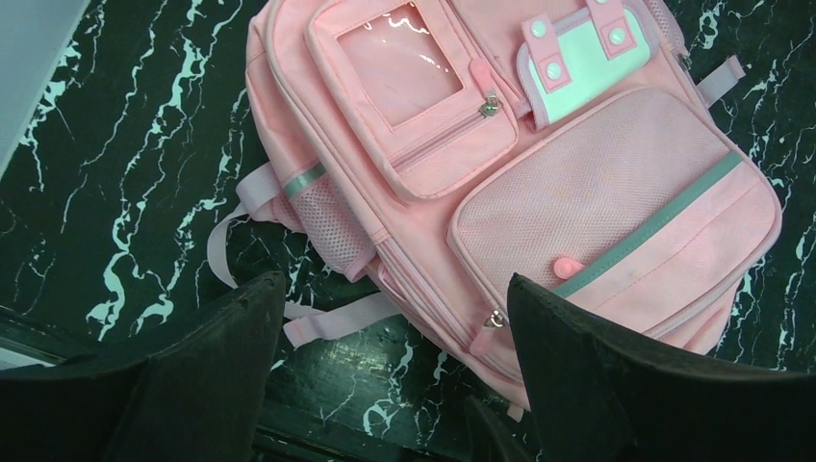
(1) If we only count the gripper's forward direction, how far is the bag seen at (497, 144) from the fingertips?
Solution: 16.1 centimetres
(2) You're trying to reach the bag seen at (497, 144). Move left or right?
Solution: right
